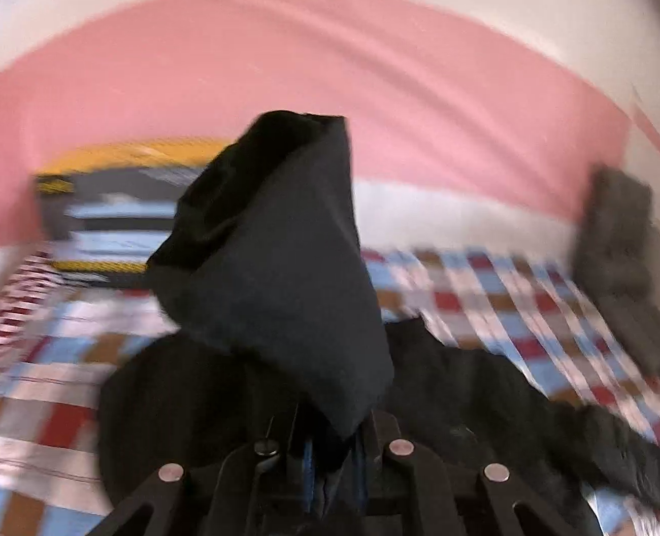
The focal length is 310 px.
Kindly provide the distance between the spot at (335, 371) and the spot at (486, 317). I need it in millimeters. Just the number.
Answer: 621
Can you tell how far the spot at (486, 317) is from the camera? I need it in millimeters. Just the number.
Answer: 596
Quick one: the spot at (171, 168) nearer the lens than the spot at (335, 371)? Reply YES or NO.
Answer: NO
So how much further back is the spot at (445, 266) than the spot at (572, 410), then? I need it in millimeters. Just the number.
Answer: 380
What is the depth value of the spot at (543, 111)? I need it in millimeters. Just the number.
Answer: 588
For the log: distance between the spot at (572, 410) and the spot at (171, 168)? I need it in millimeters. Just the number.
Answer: 696
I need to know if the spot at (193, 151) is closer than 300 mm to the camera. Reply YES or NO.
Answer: NO
